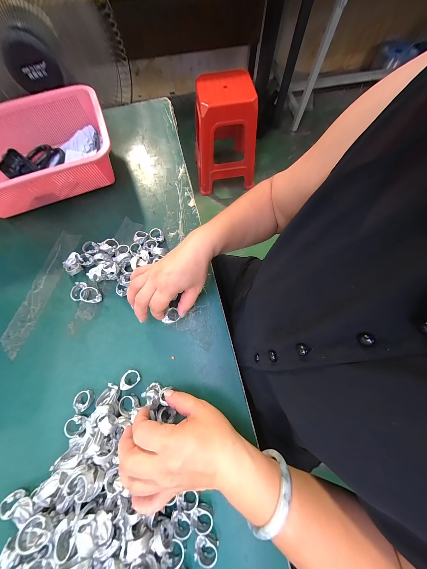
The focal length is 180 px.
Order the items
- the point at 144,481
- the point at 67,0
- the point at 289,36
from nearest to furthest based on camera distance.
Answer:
the point at 144,481 → the point at 67,0 → the point at 289,36

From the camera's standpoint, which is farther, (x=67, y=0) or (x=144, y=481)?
(x=67, y=0)

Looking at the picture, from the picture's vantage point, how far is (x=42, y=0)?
365mm

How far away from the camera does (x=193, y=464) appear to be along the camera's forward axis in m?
0.18

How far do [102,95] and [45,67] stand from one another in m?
0.14

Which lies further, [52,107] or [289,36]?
[289,36]

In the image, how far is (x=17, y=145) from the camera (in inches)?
15.74

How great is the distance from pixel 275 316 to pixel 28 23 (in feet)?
2.42

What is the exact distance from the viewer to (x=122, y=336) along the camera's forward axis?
297mm

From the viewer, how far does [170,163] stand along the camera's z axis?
405 millimetres

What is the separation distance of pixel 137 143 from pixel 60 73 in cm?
20.2

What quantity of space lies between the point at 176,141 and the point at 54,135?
27.2 centimetres

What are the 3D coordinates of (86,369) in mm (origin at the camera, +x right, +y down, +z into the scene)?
(-200, 135, 287)

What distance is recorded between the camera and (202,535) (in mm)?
215

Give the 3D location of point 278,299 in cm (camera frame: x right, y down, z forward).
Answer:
(7.4, 1.7, 20.5)

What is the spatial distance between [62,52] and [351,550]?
3.122ft

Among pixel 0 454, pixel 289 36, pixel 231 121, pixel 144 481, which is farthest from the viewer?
pixel 289 36

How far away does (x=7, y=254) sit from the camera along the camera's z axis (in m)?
0.35

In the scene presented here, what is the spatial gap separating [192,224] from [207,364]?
255 mm

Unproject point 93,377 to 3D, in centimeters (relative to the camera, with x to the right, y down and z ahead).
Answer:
(-18.5, 14.4, 28.2)

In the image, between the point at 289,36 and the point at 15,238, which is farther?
the point at 289,36

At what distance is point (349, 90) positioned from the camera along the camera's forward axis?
1602 mm

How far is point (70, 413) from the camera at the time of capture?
268mm
